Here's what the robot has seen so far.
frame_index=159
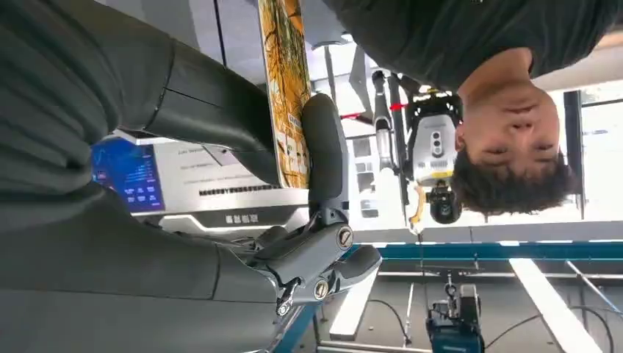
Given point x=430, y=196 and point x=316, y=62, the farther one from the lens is point x=316, y=62.
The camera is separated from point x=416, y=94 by 1.8 m.
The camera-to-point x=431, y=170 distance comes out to 1.7 m.
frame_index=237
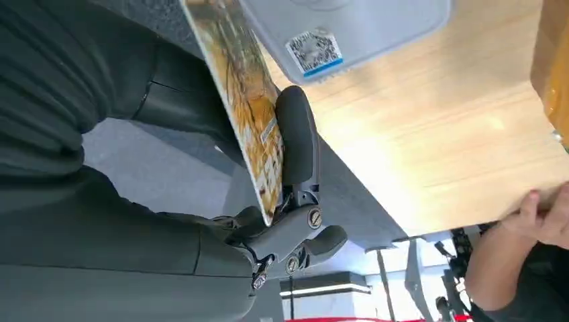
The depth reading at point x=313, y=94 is 0.2 m.
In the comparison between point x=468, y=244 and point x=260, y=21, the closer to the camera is point x=260, y=21.
